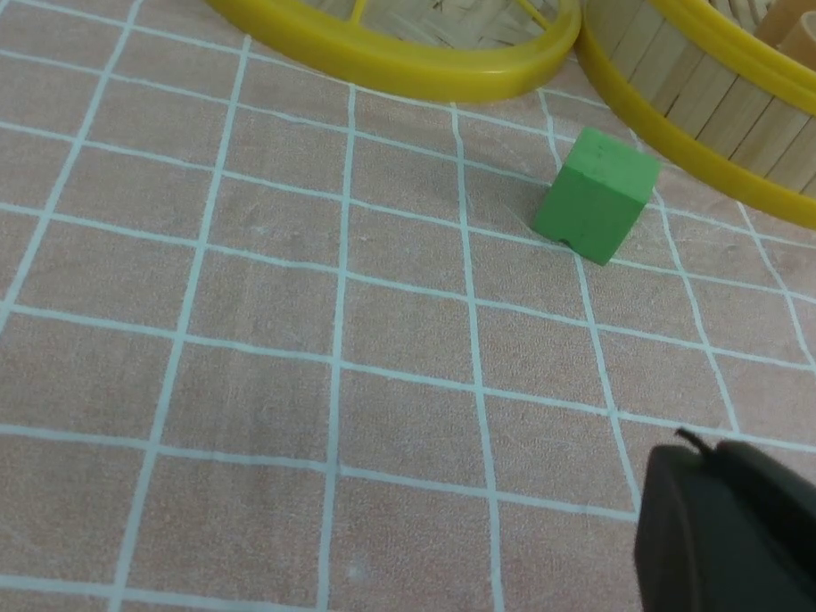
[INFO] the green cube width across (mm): 35
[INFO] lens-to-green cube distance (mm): 307
